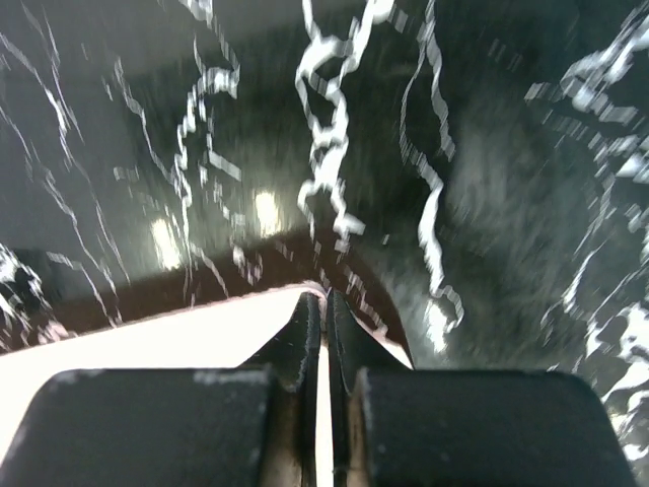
How far from the surface at (x=214, y=146) is the surface at (x=444, y=242)?
Answer: 4.4 in
How far from the surface at (x=305, y=117) is the surface at (x=350, y=301)?
Answer: 3.5 in
How far from the surface at (x=564, y=233) is the surface at (x=611, y=180)?
Answer: 1.1 in
depth of the surface at (x=564, y=233)
Answer: 6.6 in
How far off is the surface at (x=444, y=242) from whoever took this picture?
Answer: 7.0 in
